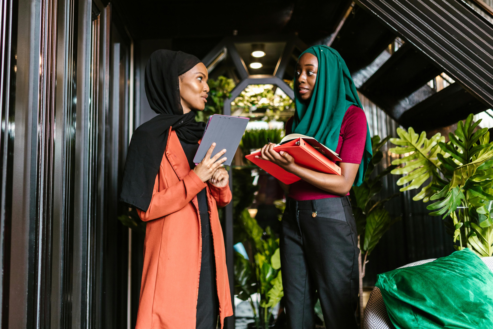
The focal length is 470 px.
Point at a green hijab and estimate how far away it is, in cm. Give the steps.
Pixel: (330, 104)
Edge pixels: (319, 45), (355, 185)
Apparent size = √((355 − 319)² + (185 − 45)²) = 145 px
Actual size ≈ 61.5 cm
Depth = focal length × actual size ÷ apparent size = 470 × 61.5 ÷ 145 = 199.3 cm
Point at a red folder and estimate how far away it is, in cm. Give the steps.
Pixel: (300, 160)
Edge pixels: (245, 157), (339, 167)
Apparent size = √((339 − 245)² + (167 − 157)²) = 95 px
Actual size ≈ 36.5 cm
Depth = focal length × actual size ÷ apparent size = 470 × 36.5 ÷ 95 = 180.6 cm
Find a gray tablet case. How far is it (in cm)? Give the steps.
Pixel: (222, 136)
Edge pixels: (195, 163), (243, 117)
Apparent size = √((243 − 195)² + (163 − 117)²) = 66 px
Actual size ≈ 25.5 cm
Depth = focal length × actual size ÷ apparent size = 470 × 25.5 ÷ 66 = 181.6 cm
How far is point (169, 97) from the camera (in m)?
1.921
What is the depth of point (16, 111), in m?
1.566
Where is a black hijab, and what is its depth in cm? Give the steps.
Pixel: (158, 126)
Edge pixels: (134, 206), (179, 52)
Apparent size = √((179 − 134)² + (206 − 52)²) = 160 px
Actual size ≈ 64.0 cm
Depth = focal length × actual size ÷ apparent size = 470 × 64.0 ÷ 160 = 188.0 cm
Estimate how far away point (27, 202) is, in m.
1.597
